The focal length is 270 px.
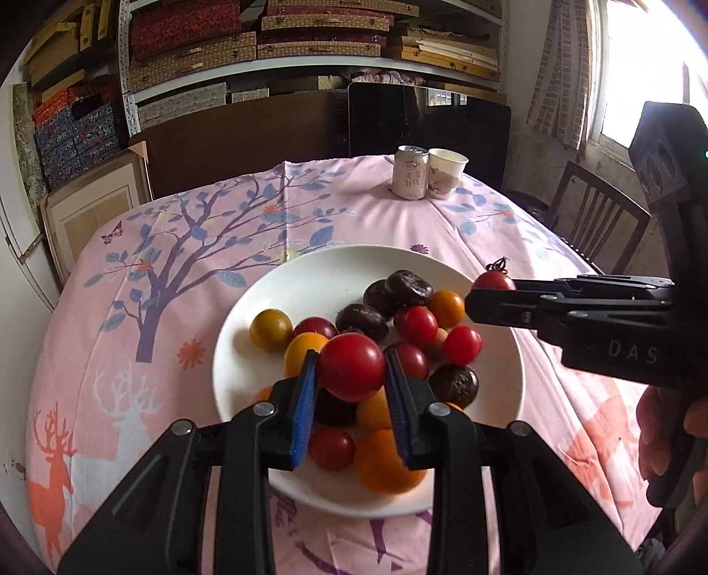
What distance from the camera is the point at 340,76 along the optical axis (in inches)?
39.06

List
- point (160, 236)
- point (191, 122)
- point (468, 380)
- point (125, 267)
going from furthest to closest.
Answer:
point (191, 122) > point (160, 236) > point (125, 267) > point (468, 380)

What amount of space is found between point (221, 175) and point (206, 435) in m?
1.163

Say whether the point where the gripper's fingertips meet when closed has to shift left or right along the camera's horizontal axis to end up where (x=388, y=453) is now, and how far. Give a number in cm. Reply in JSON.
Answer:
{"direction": "right", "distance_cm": 2.2}

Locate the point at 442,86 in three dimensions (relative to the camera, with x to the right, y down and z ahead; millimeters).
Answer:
(455, -1011, 1001)

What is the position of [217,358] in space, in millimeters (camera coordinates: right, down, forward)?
(-103, 53, 190)

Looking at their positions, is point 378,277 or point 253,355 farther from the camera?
point 378,277

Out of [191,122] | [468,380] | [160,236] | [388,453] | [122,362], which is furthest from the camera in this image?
[191,122]

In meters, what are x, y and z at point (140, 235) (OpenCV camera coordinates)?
(-0.381, -0.100, 0.378)

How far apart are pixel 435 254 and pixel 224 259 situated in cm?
28.3

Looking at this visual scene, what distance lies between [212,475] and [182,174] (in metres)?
1.139

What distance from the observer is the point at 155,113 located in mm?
722

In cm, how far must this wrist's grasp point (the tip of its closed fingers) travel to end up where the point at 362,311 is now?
8.9

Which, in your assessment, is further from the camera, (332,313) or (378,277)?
(378,277)

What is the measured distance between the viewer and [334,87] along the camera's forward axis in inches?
38.92

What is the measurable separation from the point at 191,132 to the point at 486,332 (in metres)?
1.186

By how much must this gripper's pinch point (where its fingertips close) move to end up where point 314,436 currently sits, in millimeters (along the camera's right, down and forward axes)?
(-23, 60, 27)

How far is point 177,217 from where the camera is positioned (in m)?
0.417

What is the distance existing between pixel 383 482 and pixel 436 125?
1.354 metres

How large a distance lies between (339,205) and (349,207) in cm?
1.8

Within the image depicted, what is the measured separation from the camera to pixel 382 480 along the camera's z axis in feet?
0.421

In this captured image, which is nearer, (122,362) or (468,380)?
(468,380)

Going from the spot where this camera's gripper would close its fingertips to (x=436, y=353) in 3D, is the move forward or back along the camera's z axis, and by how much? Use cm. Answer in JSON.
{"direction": "forward", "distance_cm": 8.2}

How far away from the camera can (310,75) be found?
0.928 m

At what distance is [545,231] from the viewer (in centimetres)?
39.5

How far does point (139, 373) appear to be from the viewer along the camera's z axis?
0.205 meters

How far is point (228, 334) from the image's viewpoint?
210 mm
